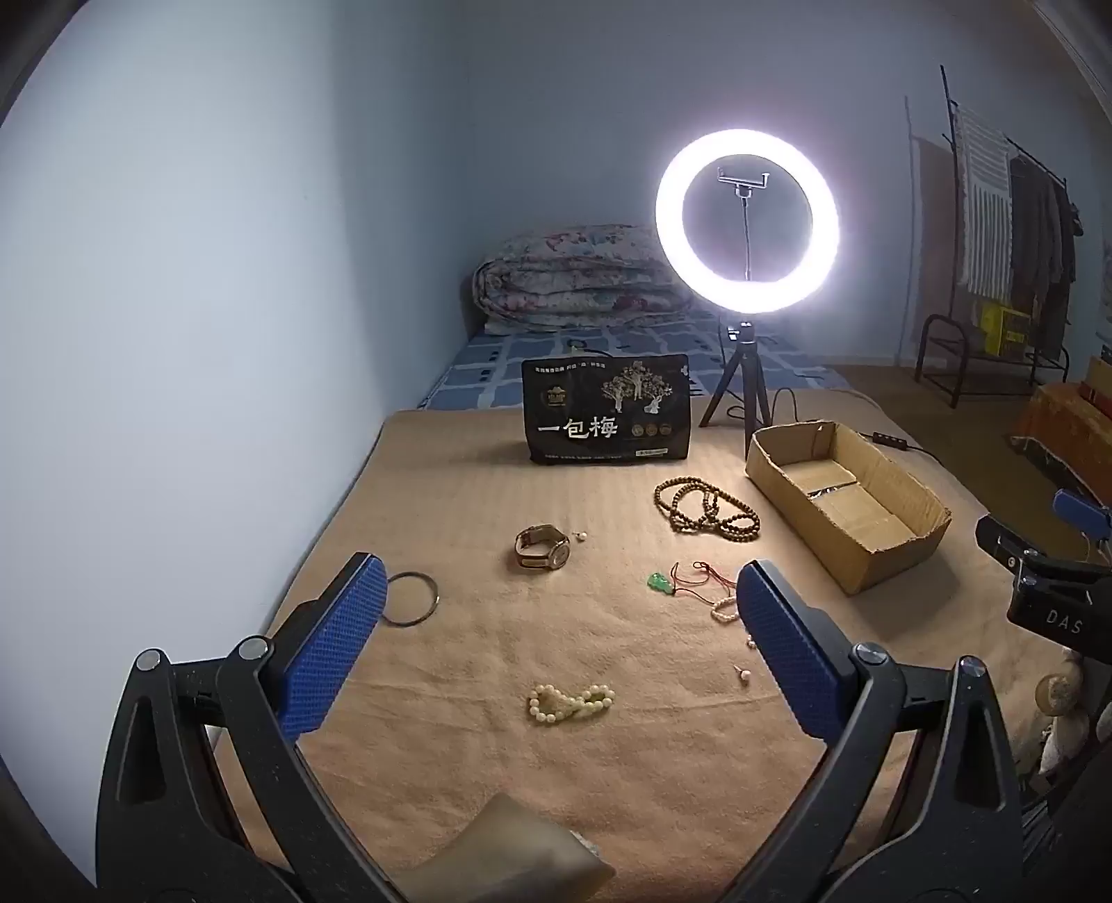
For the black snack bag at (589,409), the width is 6 inches.
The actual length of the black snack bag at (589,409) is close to 9 inches.
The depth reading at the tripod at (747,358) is 23 inches.
